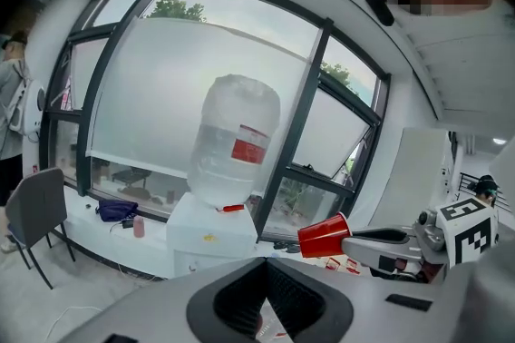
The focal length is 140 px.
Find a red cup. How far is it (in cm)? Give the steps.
Position in the image: (320, 240)
Opposite edges: (318, 223), (332, 255)
Size in the image = sqrt((332 - 318)^2 + (255 - 223)^2) = 35 px
Actual size: about 5.1 cm
Depth = focal length * actual size / size in the image = 140 * 5.1 / 35 = 20.4 cm
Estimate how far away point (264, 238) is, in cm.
120.4
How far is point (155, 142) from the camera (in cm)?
79.3
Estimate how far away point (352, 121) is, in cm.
116.4
